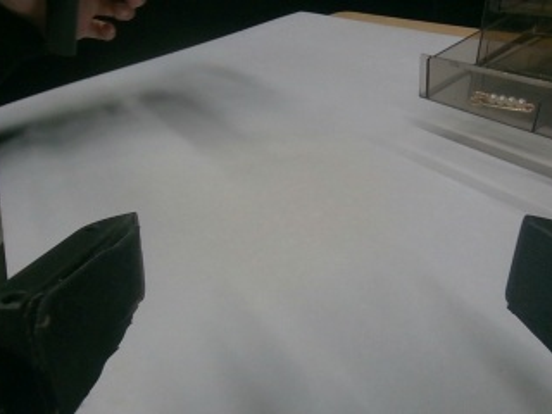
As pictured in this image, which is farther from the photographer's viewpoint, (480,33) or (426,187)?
(480,33)

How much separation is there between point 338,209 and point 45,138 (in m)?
0.320

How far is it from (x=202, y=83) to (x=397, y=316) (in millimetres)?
362

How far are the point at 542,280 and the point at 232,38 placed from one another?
1.929 feet

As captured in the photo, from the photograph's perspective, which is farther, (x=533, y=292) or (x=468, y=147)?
(x=468, y=147)

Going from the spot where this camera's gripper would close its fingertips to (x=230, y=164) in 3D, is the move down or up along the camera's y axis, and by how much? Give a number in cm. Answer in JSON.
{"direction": "up", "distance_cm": 3.9}

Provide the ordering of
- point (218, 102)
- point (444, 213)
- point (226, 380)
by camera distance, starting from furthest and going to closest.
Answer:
point (218, 102), point (444, 213), point (226, 380)

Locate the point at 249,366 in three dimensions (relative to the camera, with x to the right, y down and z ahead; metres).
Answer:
(-0.011, 0.068, 0.160)

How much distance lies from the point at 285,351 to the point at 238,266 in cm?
5.8

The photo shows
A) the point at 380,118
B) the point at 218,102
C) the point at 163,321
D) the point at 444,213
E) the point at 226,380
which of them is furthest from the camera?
the point at 218,102

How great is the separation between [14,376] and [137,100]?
41.4 cm

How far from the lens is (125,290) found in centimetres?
8.1

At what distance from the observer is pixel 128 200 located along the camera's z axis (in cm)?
27.3

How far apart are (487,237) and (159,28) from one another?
577 millimetres

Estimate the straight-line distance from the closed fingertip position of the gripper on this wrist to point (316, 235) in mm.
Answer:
105

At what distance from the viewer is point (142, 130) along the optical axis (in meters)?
0.365

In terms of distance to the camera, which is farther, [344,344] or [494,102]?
[494,102]

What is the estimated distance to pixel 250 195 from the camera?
10.05 inches

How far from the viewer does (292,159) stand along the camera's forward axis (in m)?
0.282

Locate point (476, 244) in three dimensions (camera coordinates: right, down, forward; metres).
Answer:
(0.105, 0.019, 0.192)

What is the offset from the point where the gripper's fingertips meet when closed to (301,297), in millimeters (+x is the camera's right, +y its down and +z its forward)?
(1, 38, 71)

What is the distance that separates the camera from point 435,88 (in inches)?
9.65

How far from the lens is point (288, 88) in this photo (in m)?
0.388

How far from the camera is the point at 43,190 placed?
304 mm

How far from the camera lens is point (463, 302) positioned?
16.7 centimetres

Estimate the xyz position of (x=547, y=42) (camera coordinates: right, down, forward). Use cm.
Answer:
(17.8, -10.8, 23.8)

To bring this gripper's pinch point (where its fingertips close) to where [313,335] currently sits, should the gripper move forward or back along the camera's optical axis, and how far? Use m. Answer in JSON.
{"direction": "forward", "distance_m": 0.054}
